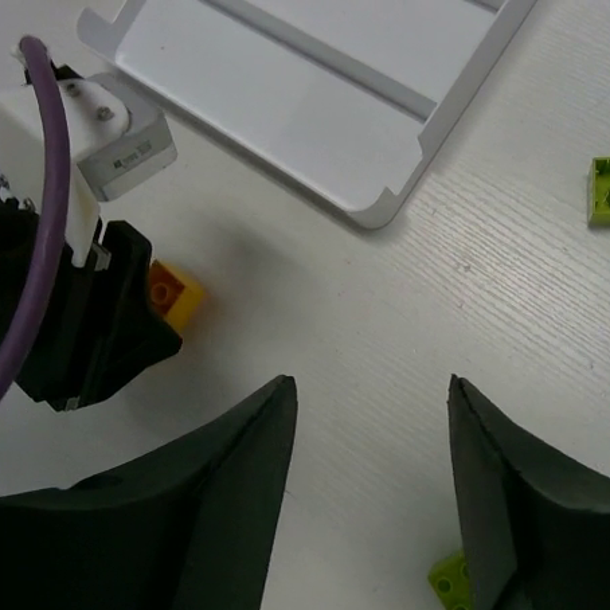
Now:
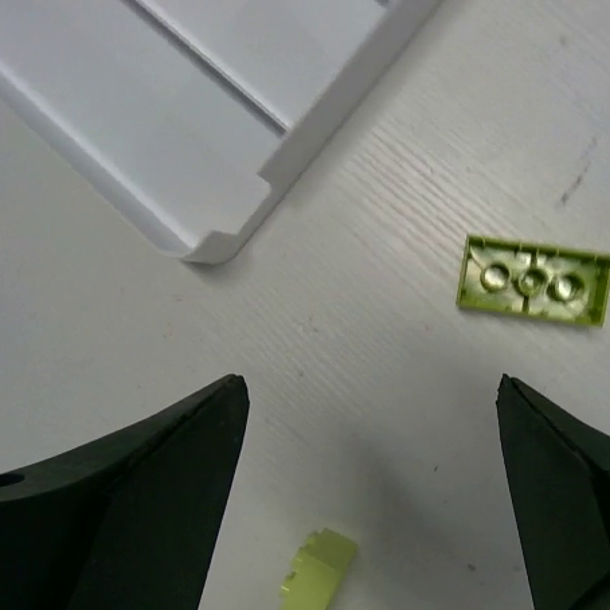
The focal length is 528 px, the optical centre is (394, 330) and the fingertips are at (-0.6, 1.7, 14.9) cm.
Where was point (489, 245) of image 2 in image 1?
out of view
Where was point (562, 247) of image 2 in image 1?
out of view
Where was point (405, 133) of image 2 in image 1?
[521, 101]
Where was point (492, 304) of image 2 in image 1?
out of view
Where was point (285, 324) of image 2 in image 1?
[441, 267]
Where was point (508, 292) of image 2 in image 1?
out of view
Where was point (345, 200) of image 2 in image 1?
[479, 160]
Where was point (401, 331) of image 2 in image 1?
[539, 256]
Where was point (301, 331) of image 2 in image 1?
[455, 270]
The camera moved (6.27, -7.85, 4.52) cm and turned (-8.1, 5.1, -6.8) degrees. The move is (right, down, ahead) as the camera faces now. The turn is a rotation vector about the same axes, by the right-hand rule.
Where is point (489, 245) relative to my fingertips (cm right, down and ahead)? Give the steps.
Same point in image 1: out of view, so can't triangulate
Depth ≈ 23.2 cm
Right of the camera = (x - centre x) * depth / focal length = (489 - 394) * 23.2 / 528 = 4.2 cm
Down from the camera = (y - centre y) * depth / focal length = (245 - 330) * 23.2 / 528 = -3.7 cm
From the fingertips = (right, down, depth) - fingertips = (4.2, -3.7, 23.2) - (-0.6, 1.7, 14.9) = (4.8, -5.4, 8.3) cm
If I closed now, would that point be between the fingertips? no
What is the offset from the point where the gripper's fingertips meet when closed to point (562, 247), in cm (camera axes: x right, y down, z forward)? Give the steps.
Same point in image 1: out of view, so can't triangulate
Depth ≈ 22.3 cm
Right of the camera = (x - centre x) * depth / focal length = (562 - 394) * 22.3 / 528 = 7.1 cm
Down from the camera = (y - centre y) * depth / focal length = (247 - 330) * 22.3 / 528 = -3.5 cm
From the fingertips = (right, down, depth) - fingertips = (7.1, -3.5, 22.3) - (-0.6, 1.7, 14.9) = (7.7, -5.2, 7.4) cm
If I closed now, would that point be between the fingertips? no
